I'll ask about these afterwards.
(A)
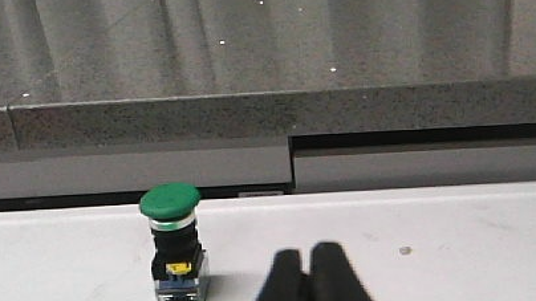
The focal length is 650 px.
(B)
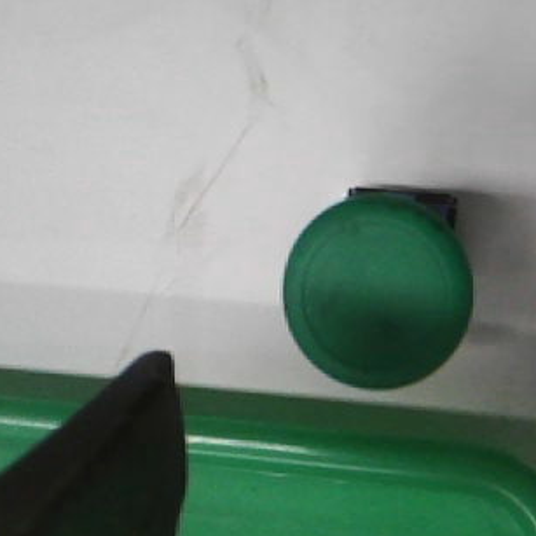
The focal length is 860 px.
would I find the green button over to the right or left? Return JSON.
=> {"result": "right"}
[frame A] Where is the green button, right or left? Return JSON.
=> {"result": "left"}
